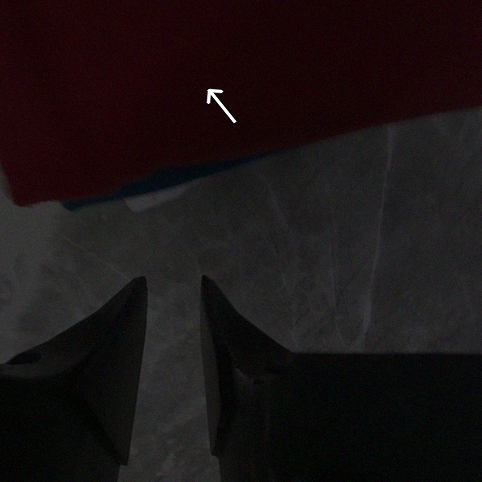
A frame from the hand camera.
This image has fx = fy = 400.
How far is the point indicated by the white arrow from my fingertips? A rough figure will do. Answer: 7 cm
